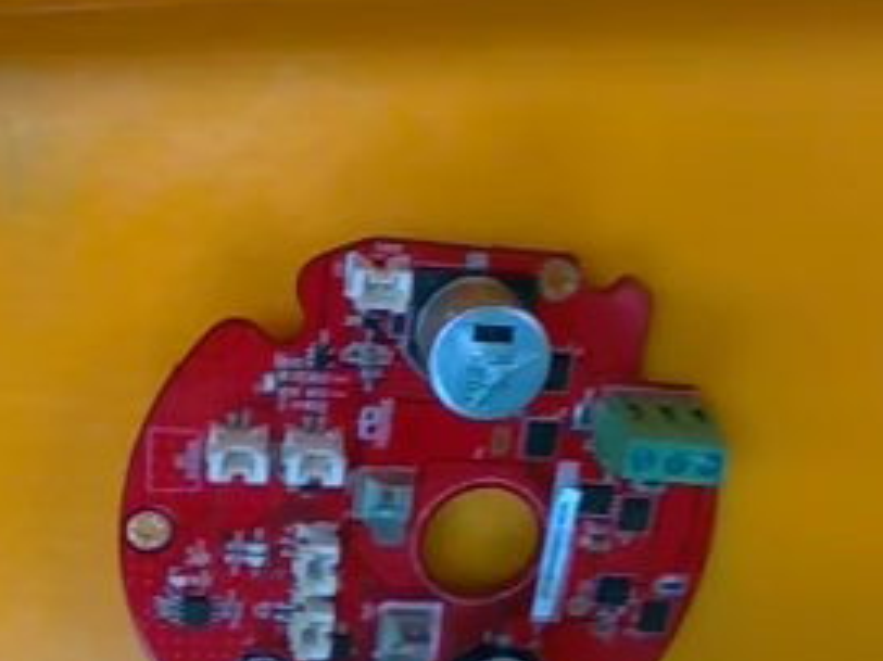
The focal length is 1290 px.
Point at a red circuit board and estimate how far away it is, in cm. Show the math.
Pixel: (219, 581)
Endpoints: (131, 602), (592, 448)
Size in pixels = sqrt((592 - 131)^2 + (602 - 448)^2) = 486 px
Real size: about 7.4 cm
Depth = focal length * real size / size in pixels = 1290 * 7.4 / 486 = 19.6 cm
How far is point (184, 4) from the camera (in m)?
0.175
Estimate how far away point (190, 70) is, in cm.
17.9
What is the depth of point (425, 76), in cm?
17.9
